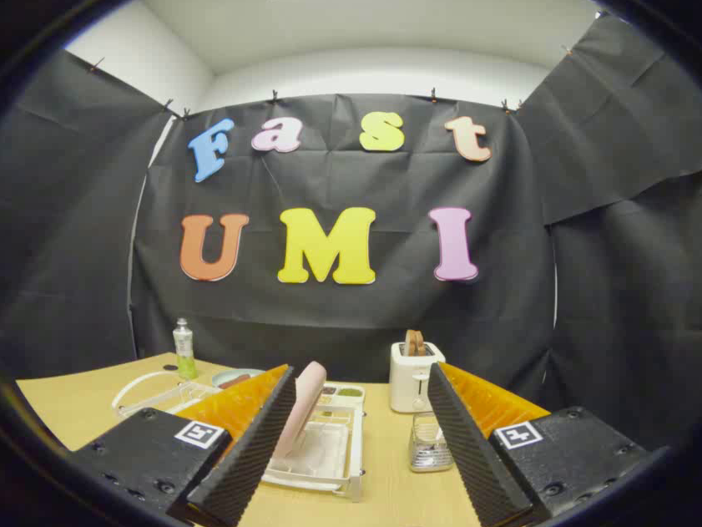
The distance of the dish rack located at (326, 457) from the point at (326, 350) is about 0.54 m.
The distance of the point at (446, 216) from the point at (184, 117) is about 1.47 m.
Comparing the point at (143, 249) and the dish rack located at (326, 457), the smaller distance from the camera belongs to the dish rack located at (326, 457).
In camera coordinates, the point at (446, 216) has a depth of 0.92 m.
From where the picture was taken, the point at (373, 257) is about 0.91 m away.
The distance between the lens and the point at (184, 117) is 1.03 m.
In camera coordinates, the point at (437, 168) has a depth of 0.94 m.
